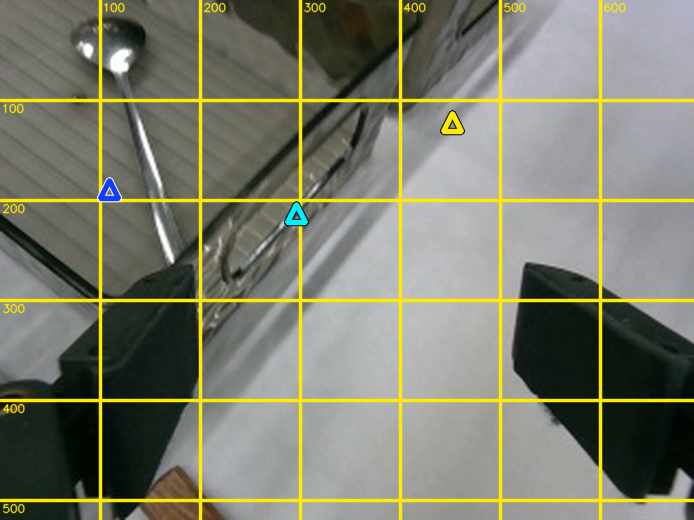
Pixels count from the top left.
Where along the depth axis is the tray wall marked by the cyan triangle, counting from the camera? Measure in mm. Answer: approx. 180 millimetres
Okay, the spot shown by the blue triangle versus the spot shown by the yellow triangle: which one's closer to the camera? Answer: the spot shown by the blue triangle
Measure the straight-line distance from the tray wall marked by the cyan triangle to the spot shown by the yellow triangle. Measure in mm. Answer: approx. 129 millimetres
